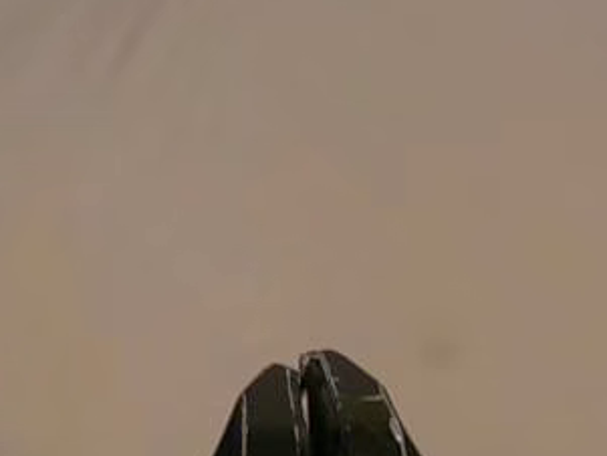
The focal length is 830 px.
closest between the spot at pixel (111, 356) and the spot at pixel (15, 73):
the spot at pixel (111, 356)
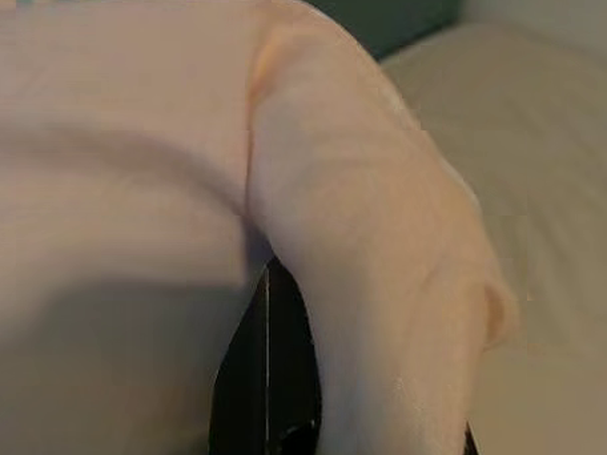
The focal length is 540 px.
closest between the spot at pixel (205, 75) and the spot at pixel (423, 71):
the spot at pixel (205, 75)
